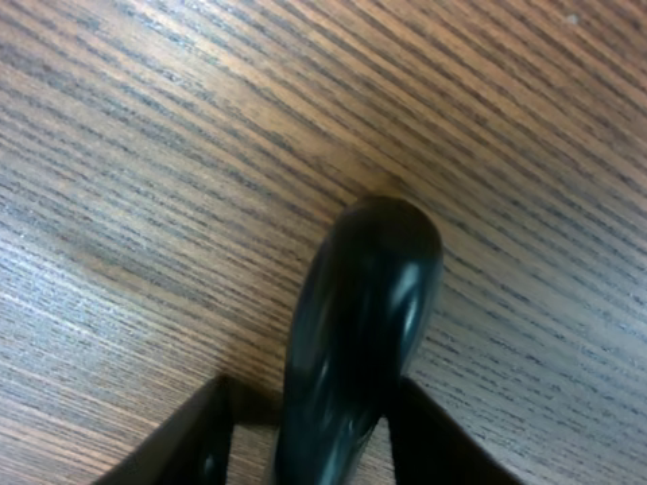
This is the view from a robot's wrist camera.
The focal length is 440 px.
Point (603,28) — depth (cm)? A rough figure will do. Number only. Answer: 8
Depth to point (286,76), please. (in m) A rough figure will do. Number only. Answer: 0.08
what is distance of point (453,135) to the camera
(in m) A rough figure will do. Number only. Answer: 0.08
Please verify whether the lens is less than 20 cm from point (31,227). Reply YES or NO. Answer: YES
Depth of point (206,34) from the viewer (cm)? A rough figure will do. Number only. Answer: 8
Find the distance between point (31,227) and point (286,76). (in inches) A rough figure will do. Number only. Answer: 2
